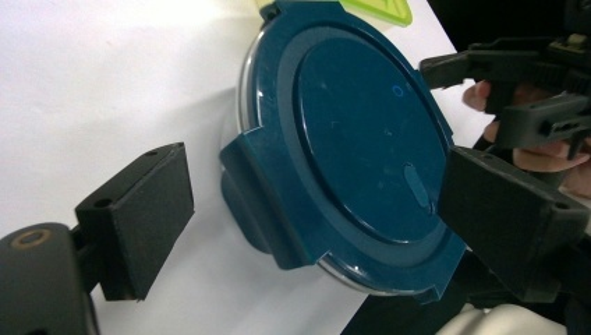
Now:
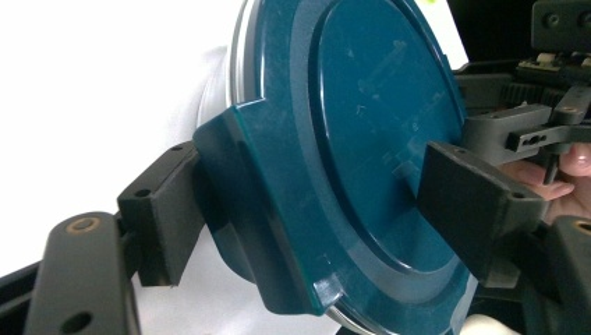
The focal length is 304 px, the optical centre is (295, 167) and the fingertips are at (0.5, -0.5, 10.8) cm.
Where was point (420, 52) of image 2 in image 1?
[389, 74]
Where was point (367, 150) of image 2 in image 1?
[347, 154]
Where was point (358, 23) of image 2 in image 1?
[330, 62]
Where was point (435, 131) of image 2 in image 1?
[409, 134]
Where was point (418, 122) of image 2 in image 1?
[391, 128]
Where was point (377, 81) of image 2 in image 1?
[348, 103]
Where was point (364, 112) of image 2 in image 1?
[338, 125]
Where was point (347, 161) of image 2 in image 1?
[332, 163]
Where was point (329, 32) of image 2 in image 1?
[305, 73]
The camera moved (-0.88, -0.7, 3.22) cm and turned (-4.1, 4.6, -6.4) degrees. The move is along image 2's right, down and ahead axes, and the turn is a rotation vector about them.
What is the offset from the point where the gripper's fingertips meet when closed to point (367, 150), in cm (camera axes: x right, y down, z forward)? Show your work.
Match in image 1: (347, 154)
Lens distortion: small
Without the rotation = (347, 154) rotated by (4.1, -4.6, 6.4) degrees = (325, 137)
Shift in x = 325 - 367 = -42 px
Pixels from centre = 325 - 295 = 30 px
Depth = (focal length * move right - pixels from centre * move ahead) / shift = (304 * (-0.88) - 30 * 3.22) / (-42) = (-267.52 - 96.6) / (-42) = -364.12 / (-42) = 8.7 cm
Right of the camera = (x - centre x) * depth / focal length = (367 - 295) * 8.7 / 304 = 2.1 cm
Down from the camera = (y - centre y) * depth / focal length = (150 - 167) * 8.7 / 304 = -0.5 cm
Offset = (right, down, depth) - fingertips = (2.1, -0.5, 8.7) - (0.5, -0.5, 10.8) = (1.6, 0.0, -2.1) cm
Between the fingers? yes
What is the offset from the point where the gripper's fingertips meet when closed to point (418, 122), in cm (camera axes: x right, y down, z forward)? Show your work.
Match in image 1: (391, 128)
Lens distortion: small
Without the rotation = (391, 128) rotated by (4.1, -4.6, 6.4) degrees = (371, 116)
Shift in x = 371 - 418 = -47 px
Pixels from centre = 371 - 295 = 76 px
Depth = (focal length * move right - pixels from centre * move ahead) / shift = (304 * (-0.88) - 76 * 3.22) / (-47) = (-267.52 - 244.72) / (-47) = -512.24 / (-47) = 10.9 cm
Right of the camera = (x - centre x) * depth / focal length = (418 - 295) * 10.9 / 304 = 4.4 cm
Down from the camera = (y - centre y) * depth / focal length = (122 - 167) * 10.9 / 304 = -1.6 cm
Offset = (right, down, depth) - fingertips = (4.4, -1.6, 10.9) - (0.5, -0.5, 10.8) = (3.9, -1.1, 0.1) cm
Between the fingers? maybe
